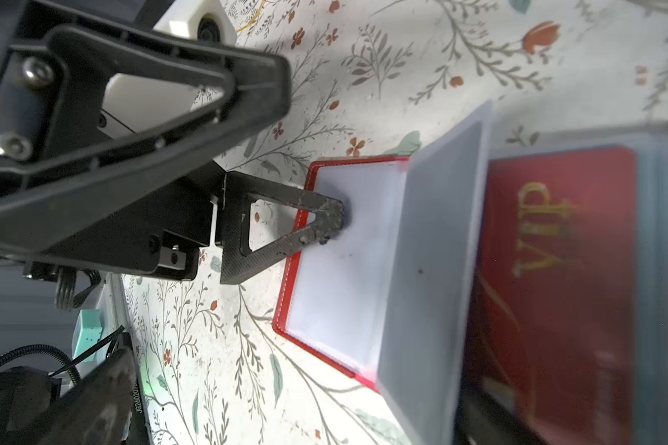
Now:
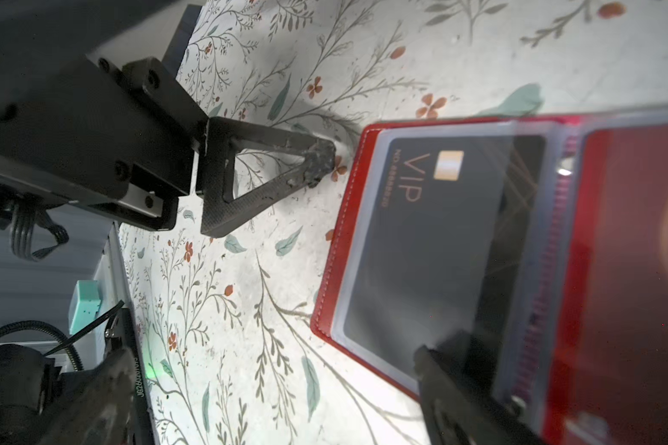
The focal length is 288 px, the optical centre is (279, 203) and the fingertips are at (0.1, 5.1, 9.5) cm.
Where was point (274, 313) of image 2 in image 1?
[249, 320]
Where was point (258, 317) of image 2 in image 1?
[237, 326]
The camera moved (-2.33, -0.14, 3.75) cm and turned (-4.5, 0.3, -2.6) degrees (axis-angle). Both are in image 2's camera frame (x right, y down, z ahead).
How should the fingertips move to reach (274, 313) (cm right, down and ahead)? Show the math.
Same point in image 1: (249, 320)
Lens distortion: small
Without the rotation = (249, 320) rotated by (4.5, -0.3, 2.6) degrees = (244, 293)
Parallax in x = 244 − 274 = -30 px
Pixels from centre = 244 − 279 = -35 px
Depth = (focal length × move right − pixels from centre × move ahead) ÷ parallax = (288 × (-2.33) − (-35) × 3.75) ÷ (-30) = (-671.04 − (-131.25)) ÷ (-30) = -539.79 ÷ (-30) = 18.0 cm
Right of the camera ≈ -0.3 cm
Down from the camera ≈ 6.4 cm
From the fingertips = (right, down, depth) − fingertips = (-0.3, 6.4, 18.0) − (0.1, 5.1, 9.5) = (-0.4, 1.3, 8.5) cm
Is that point where the fingertips would close? no
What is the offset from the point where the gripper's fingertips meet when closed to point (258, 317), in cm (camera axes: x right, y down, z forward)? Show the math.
Same point in image 1: (237, 326)
Lens distortion: small
Without the rotation = (237, 326) rotated by (4.5, -0.3, 2.6) degrees = (232, 298)
Parallax in x = 232 − 258 = -26 px
Pixels from centre = 232 − 279 = -47 px
Depth = (focal length × move right − pixels from centre × move ahead) ÷ parallax = (288 × (-2.33) − (-47) × 3.75) ÷ (-26) = (-671.04 − (-176.25)) ÷ (-26) = -494.79 ÷ (-26) = 19.0 cm
Right of the camera ≈ -1.4 cm
Down from the camera ≈ 7.1 cm
From the fingertips = (right, down, depth) − fingertips = (-1.4, 7.1, 19.0) − (0.1, 5.1, 9.5) = (-1.5, 2.0, 9.5) cm
Is that point where the fingertips would close? no
